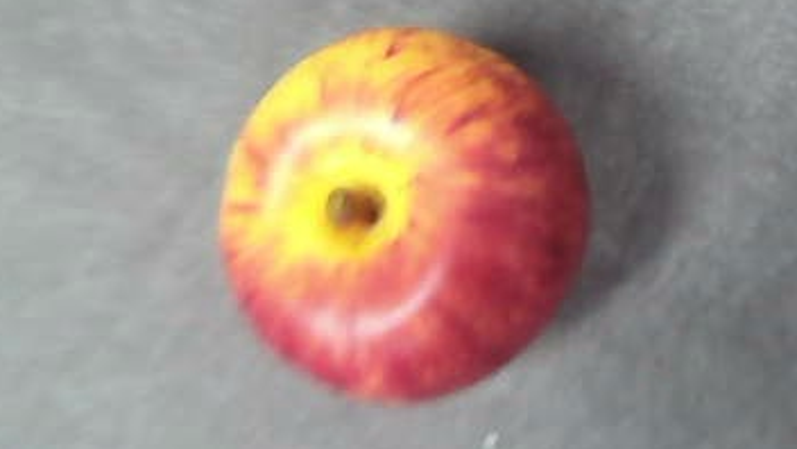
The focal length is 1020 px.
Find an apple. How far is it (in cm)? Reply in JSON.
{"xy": [406, 207], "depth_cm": 18.9}
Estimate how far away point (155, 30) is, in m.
0.280
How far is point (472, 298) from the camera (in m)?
0.186
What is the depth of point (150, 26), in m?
0.280
